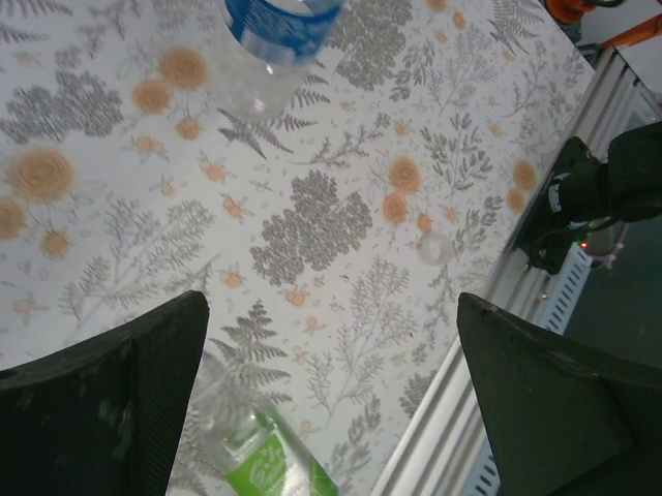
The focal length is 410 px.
Q: From the camera's view, to which side is the green-label bottle at column 270, row 460 displaced from the gripper, left or right?
A: Left.
Q: From the camera's view, does the green-label bottle at column 270, row 460 add to the count of things on the gripper's left side?
A: Yes.
